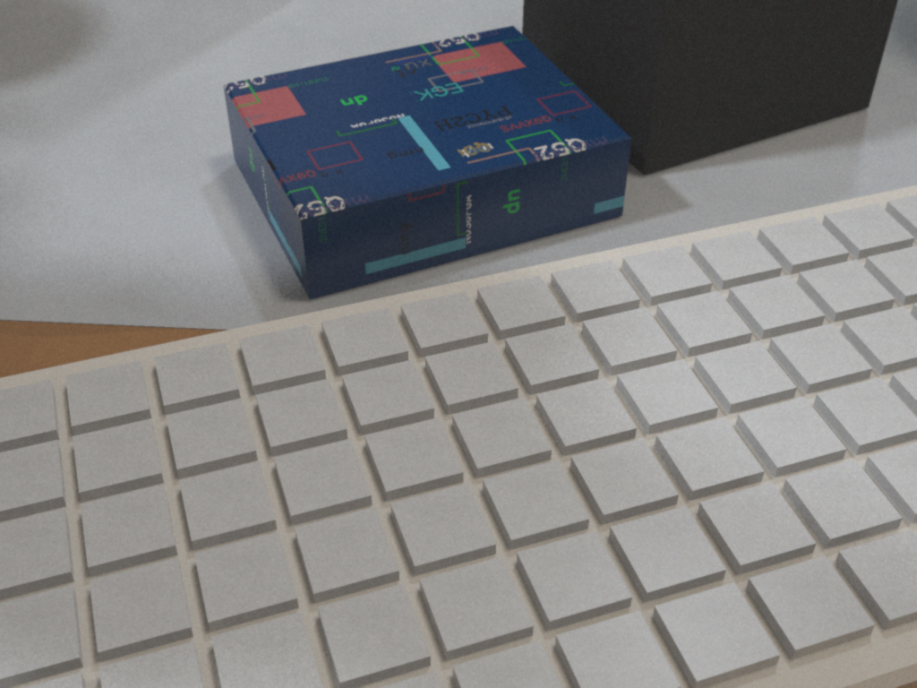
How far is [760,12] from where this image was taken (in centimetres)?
31.6

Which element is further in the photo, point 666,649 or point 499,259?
point 499,259

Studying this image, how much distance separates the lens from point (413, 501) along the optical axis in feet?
0.721

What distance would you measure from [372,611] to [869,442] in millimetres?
108

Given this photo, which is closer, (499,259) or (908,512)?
(908,512)

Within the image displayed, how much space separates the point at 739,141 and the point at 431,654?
208 millimetres

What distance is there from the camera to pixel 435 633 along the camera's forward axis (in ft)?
0.658

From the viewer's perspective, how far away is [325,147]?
297 millimetres

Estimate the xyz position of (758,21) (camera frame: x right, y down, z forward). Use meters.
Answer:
(0.084, -0.091, 0.318)

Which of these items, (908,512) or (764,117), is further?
(764,117)

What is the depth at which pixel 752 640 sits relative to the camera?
0.196m

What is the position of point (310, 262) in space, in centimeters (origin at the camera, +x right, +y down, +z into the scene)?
(-3.7, -2.1, 28.3)

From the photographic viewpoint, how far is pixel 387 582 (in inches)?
8.21

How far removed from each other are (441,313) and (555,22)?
135 mm

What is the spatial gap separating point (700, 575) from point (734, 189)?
156mm

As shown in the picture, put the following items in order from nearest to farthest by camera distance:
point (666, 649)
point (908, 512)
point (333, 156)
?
1. point (666, 649)
2. point (908, 512)
3. point (333, 156)

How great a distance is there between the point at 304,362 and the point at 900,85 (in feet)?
0.784

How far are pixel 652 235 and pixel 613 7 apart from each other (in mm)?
67

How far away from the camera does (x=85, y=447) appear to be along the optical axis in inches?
9.06

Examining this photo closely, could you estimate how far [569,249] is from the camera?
0.309 metres

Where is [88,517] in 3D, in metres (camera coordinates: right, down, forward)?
(-0.071, 0.033, 0.217)

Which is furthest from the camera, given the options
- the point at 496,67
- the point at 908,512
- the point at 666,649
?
the point at 496,67

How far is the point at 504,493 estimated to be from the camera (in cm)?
22.1
